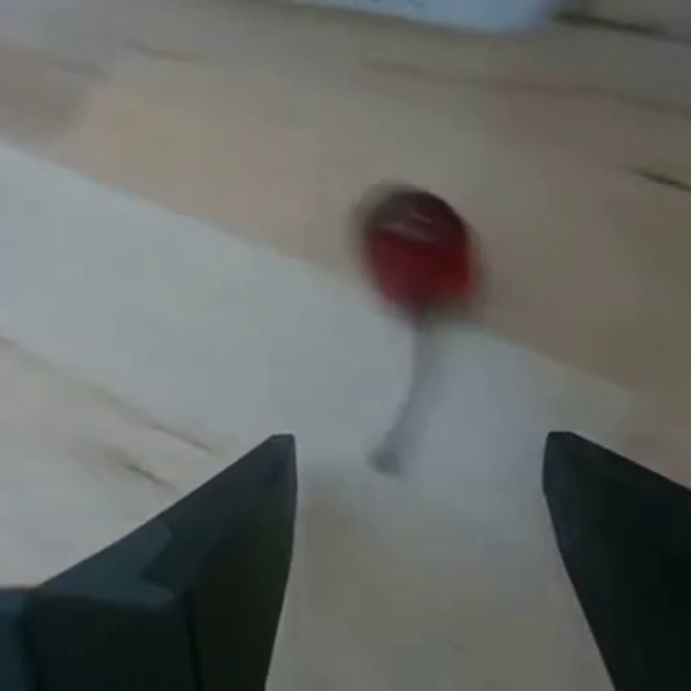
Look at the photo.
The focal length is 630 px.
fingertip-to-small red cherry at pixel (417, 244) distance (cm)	3.9
